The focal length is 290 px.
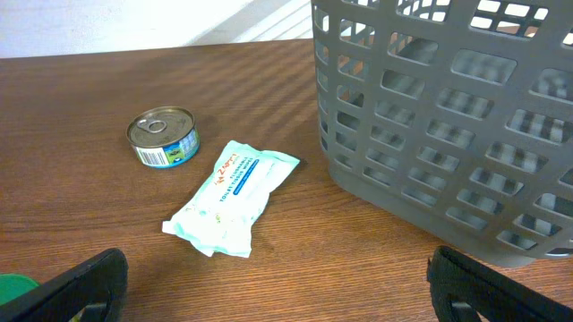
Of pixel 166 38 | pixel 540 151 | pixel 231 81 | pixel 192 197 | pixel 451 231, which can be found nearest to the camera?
pixel 540 151

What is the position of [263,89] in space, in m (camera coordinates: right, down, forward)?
(-0.036, -0.110, 0.445)

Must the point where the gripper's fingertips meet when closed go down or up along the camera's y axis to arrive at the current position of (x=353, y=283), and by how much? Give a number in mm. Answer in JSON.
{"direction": "down", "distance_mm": 64}

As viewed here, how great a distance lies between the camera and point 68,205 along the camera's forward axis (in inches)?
11.44

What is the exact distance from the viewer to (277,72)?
1.593ft

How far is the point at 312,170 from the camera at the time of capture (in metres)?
0.322

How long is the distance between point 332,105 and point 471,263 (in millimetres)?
169

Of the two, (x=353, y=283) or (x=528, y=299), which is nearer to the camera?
(x=528, y=299)

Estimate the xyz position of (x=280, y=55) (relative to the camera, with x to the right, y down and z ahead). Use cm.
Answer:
(-1.2, -19.3, 53.1)

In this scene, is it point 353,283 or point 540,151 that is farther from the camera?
point 353,283

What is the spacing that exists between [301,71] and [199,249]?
13.72 inches

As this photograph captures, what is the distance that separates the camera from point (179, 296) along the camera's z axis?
0.741 feet

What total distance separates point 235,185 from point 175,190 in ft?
0.255

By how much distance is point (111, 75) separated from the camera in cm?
48.4

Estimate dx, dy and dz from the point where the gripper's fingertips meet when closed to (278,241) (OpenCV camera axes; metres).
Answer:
(-0.006, 0.037, 0.165)

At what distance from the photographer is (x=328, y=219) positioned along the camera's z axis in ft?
0.906

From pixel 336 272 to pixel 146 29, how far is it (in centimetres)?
54.6

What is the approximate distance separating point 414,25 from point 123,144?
343 millimetres

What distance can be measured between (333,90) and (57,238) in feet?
0.914

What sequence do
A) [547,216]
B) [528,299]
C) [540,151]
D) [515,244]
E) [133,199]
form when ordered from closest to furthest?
[528,299] → [540,151] → [547,216] → [515,244] → [133,199]

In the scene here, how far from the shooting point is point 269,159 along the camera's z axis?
0.972ft

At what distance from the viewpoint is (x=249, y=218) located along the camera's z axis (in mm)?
258

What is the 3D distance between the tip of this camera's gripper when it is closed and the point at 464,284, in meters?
0.051

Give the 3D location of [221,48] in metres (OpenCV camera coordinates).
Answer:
(-0.126, -0.217, 0.557)

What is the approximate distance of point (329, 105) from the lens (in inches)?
9.07

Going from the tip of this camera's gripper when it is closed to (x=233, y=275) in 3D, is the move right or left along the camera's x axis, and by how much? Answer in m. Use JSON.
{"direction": "left", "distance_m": 0.043}

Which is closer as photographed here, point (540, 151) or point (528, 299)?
point (528, 299)
